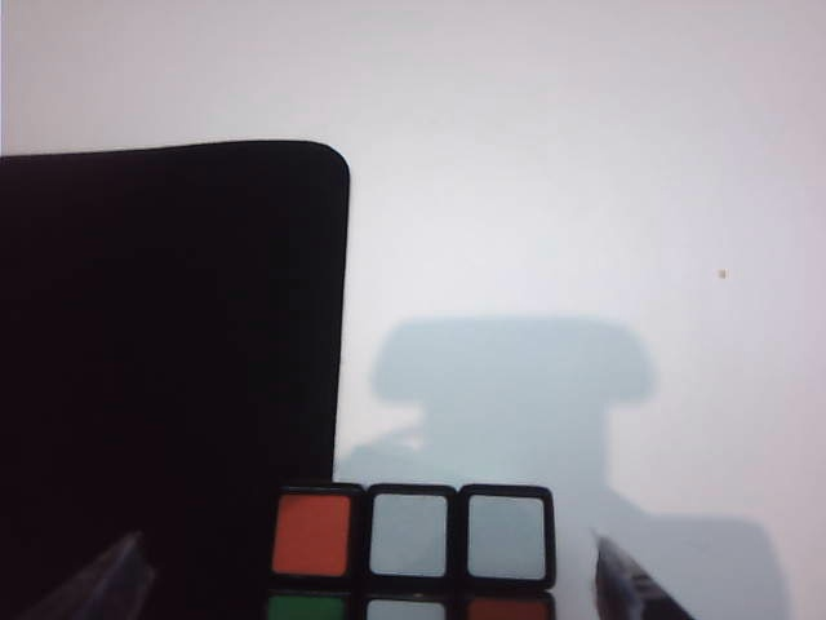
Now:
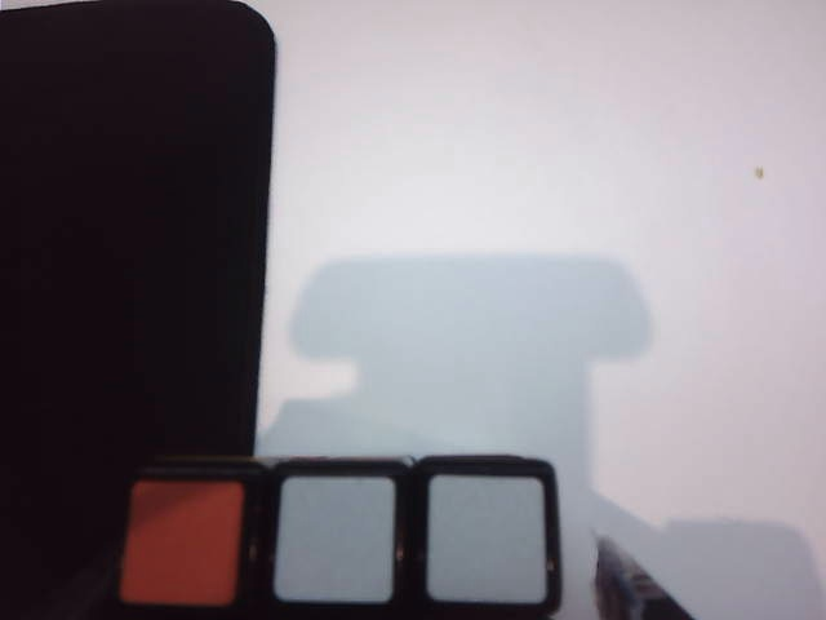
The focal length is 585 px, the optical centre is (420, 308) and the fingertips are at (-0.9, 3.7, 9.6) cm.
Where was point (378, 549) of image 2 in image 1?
[436, 542]
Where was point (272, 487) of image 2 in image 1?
[368, 500]
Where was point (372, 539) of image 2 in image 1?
[432, 536]
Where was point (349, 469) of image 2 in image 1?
[417, 490]
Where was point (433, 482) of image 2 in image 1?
[471, 500]
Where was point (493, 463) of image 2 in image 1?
[510, 489]
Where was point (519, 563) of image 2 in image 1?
[528, 554]
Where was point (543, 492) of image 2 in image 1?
[543, 508]
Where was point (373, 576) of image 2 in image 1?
[433, 560]
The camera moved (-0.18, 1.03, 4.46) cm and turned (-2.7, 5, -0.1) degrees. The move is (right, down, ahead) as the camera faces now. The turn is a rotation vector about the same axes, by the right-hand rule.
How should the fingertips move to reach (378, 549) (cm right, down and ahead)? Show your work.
Match in image 1: (436, 542)
Lens distortion: small
With the camera's turn undone = (436, 542) rotated by (2.7, -5, 0.1) degrees = (385, 511)
Parallax in y = 511 - 549 = -38 px
Pixels from centre = 511 - 308 = 203 px
Depth = (focal length · move down - pixels from centre · move ahead) / parallax = (585 · 1.03 - 203 · 4.46) / (-38) = (602.55 - 905.38) / (-38) = -302.83 / (-38) = 8.0 cm
Right of the camera = (x - centre x) · depth / focal length = (378 - 420) · 8.0 / 585 = -0.6 cm
Down from the camera = (y - centre y) · depth / focal length = (549 - 308) · 8.0 / 585 = 3.3 cm
From the fingertips = (right, down, depth) - fingertips = (-0.6, 3.3, 8.0) - (-0.9, 3.7, 9.6) = (0.3, -0.4, -1.6) cm
Between the fingers? maybe
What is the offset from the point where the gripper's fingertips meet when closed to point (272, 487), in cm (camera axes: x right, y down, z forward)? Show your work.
Match in image 1: (368, 500)
Lens distortion: small
With the camera's turn undone = (368, 500) rotated by (2.7, -5, 0.1) degrees = (317, 472)
Parallax in x = 317 - 272 = 45 px
Pixels from centre = 317 - 420 = -103 px
Depth = (focal length · move right - pixels from centre · move ahead) / parallax = (585 · (-0.18) - (-103) · 4.46) / 45 = (-105.3 - (-459.38)) / 45 = 354.08 / 45 = 7.9 cm
Right of the camera = (x - centre x) · depth / focal length = (272 - 420) · 7.9 / 585 = -2.0 cm
Down from the camera = (y - centre y) · depth / focal length = (487 - 308) · 7.9 / 585 = 2.4 cm
From the fingertips = (right, down, depth) - fingertips = (-2.0, 2.4, 7.9) - (-0.9, 3.7, 9.6) = (-1.1, -1.3, -1.7) cm
Between the fingers? no
